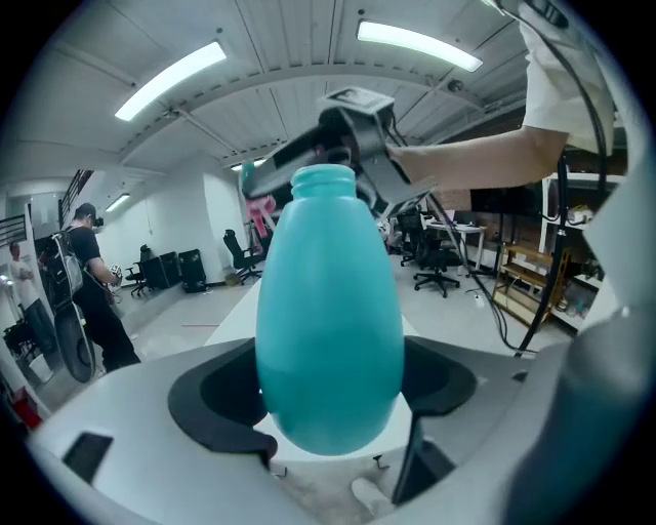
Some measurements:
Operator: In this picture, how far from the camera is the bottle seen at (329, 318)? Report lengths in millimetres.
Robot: ~53 millimetres
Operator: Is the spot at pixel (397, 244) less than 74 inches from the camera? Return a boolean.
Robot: false
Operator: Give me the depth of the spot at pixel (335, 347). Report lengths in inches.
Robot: ~2.0 inches
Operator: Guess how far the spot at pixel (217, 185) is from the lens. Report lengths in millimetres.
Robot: ~3044 millimetres
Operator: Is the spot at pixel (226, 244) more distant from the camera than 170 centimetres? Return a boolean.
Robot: true
